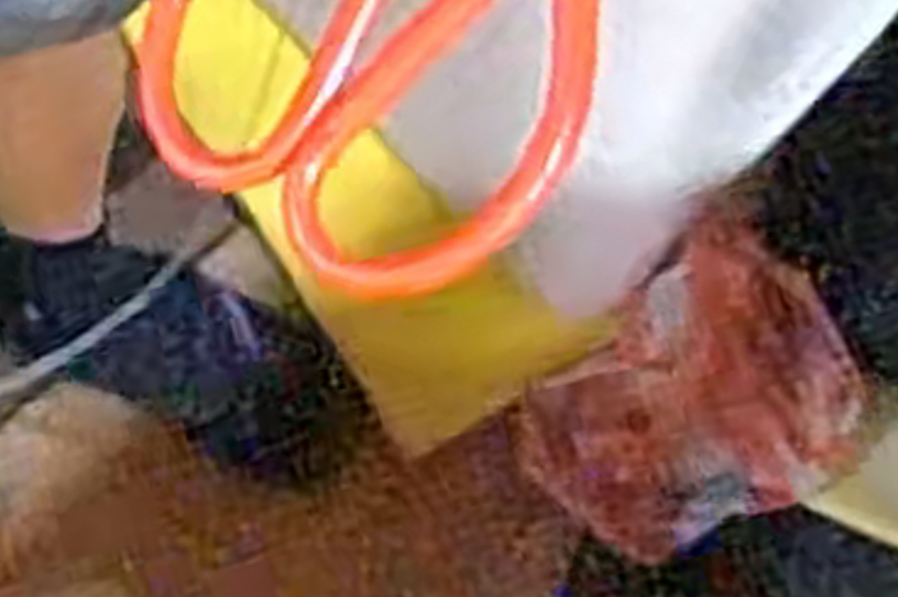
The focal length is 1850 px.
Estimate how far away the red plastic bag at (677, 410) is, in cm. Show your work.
Edges: (575, 527), (815, 287)
Actual size ≈ 21.0 cm
Size in the image = √((815 - 575)² + (527 - 287)²) = 339 px
Distance from the camera = focal length · actual size / size in the image = 1850 · 21.0 / 339 = 114.6 cm
